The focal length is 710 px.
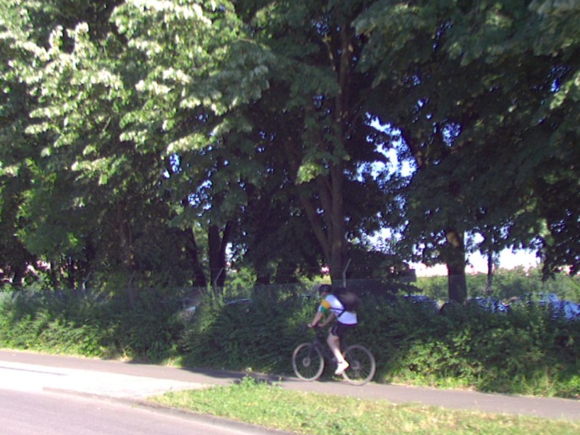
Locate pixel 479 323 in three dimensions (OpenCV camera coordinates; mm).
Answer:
(3239, 1778, 12239)

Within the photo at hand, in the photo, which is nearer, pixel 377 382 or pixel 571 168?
pixel 377 382

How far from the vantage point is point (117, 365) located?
1604 cm

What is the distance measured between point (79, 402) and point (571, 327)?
7.98 m

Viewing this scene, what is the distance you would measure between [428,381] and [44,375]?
7.37m

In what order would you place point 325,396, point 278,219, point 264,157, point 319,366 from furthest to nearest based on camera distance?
point 278,219 → point 264,157 → point 319,366 → point 325,396

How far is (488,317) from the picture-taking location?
1222 centimetres

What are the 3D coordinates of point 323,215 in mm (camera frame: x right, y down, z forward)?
(899, -27, 19724)

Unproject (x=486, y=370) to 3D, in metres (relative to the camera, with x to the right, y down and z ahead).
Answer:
(3.30, 2.52, 11.94)

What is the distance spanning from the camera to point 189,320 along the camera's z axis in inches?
709

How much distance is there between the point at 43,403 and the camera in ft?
35.3

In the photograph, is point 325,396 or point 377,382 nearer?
point 325,396

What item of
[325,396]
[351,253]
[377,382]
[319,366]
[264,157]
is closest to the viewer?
[325,396]

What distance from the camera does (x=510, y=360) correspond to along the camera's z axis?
1175 centimetres

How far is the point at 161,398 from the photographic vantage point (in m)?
10.4

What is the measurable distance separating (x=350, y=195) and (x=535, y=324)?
7.19 metres

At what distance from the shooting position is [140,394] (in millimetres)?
10997

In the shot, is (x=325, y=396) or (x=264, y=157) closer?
(x=325, y=396)

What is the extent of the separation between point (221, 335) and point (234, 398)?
524cm

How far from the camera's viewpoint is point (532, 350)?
11.8 metres

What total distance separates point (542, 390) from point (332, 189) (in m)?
7.82

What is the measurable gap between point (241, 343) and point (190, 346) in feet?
10.3

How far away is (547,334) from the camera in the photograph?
1170 cm
